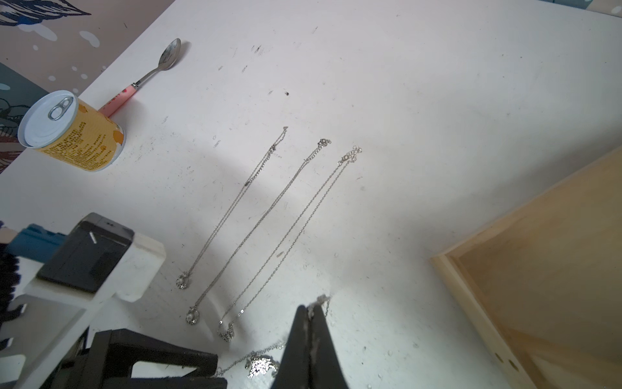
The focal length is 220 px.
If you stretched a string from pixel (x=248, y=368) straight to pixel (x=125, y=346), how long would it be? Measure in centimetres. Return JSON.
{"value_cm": 9.7}
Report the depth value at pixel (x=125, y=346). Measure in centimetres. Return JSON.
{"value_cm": 15.2}
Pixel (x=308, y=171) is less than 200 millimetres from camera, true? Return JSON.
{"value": false}
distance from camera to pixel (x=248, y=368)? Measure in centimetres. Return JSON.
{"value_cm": 19.4}
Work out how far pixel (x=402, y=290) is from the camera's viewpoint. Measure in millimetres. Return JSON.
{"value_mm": 194}
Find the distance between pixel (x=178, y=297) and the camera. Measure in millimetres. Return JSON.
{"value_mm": 225}
